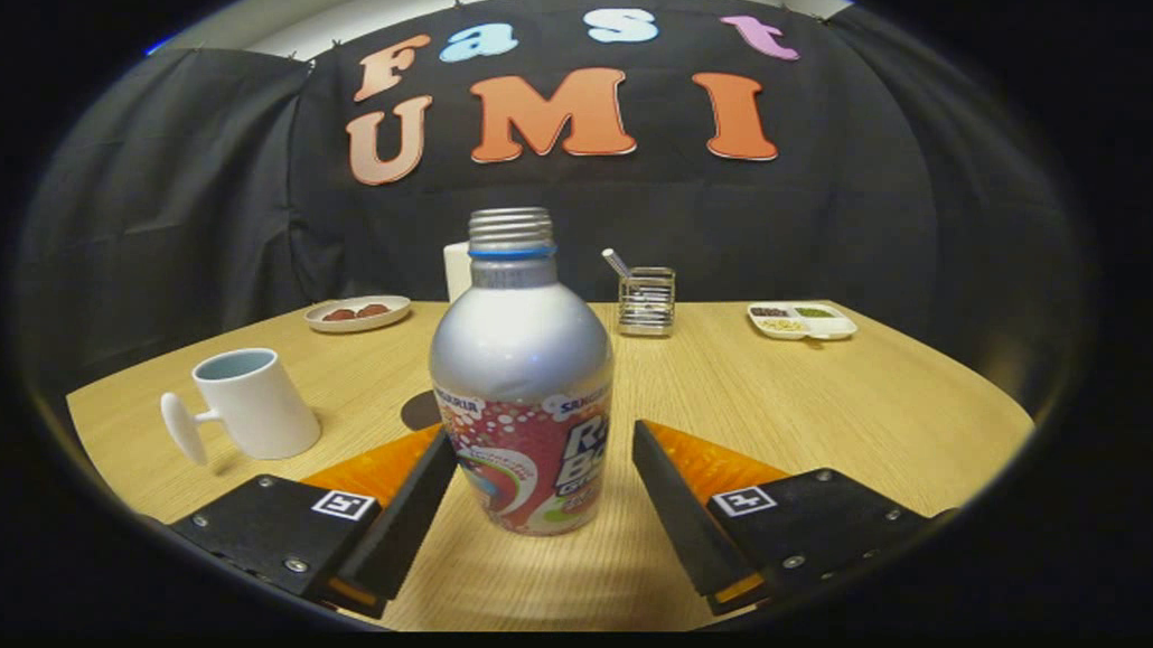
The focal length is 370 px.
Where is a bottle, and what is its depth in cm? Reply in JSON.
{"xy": [522, 379], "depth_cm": 11.5}
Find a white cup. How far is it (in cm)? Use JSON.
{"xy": [255, 404], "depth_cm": 20.2}
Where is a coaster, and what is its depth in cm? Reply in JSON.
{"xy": [421, 411], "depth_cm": 32.2}
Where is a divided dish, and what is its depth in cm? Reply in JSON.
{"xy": [803, 320], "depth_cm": 45.4}
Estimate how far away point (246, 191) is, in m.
0.76
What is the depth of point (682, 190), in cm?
69.3
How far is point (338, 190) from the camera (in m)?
0.86
